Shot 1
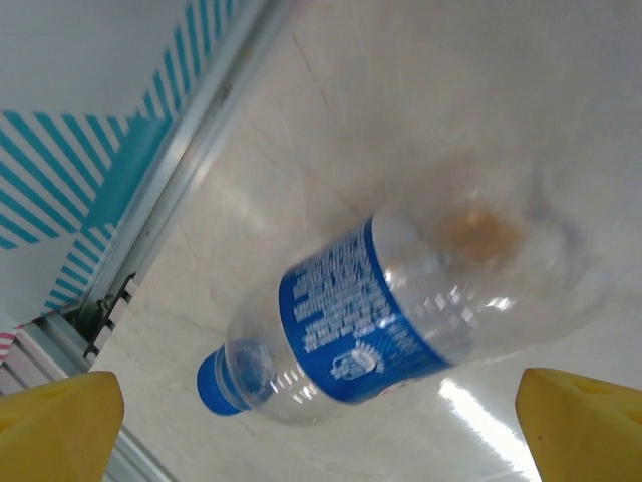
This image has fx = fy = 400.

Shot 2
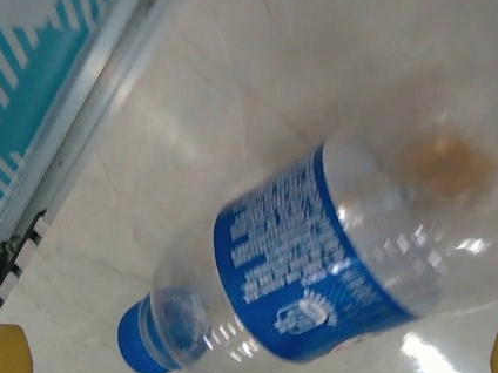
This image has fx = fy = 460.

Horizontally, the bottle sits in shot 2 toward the right.
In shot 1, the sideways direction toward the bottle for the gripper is right.
